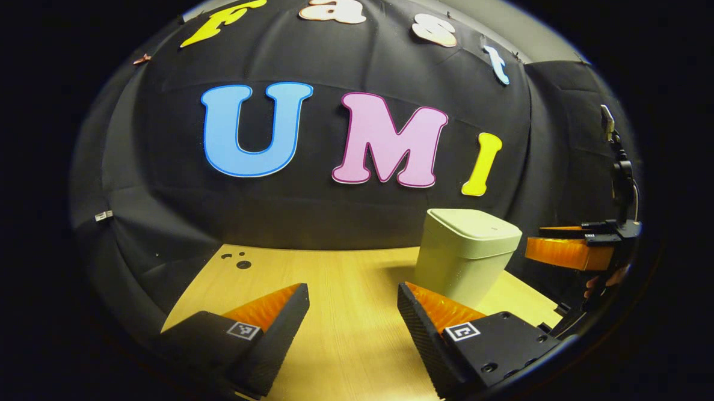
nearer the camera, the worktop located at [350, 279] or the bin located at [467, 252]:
The bin.
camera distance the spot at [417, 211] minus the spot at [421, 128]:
12.9 centimetres.
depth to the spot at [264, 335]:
6.4 centimetres.
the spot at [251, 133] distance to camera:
42.6 centimetres.
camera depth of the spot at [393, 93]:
46.9 centimetres.
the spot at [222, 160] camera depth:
43.1 centimetres.
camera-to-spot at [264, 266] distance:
54.7 centimetres.
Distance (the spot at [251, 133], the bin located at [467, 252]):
58.3 centimetres.
